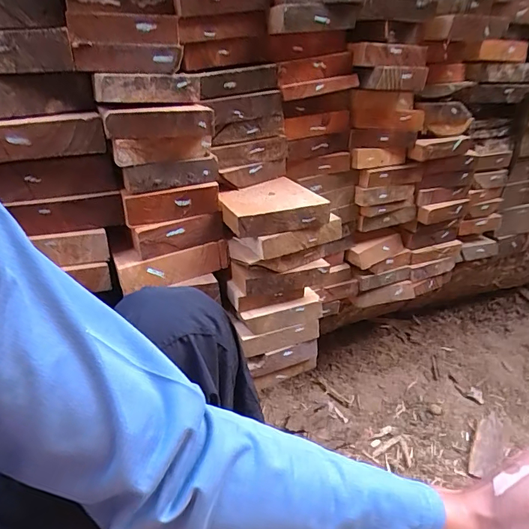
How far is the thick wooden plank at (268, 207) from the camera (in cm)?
58.0
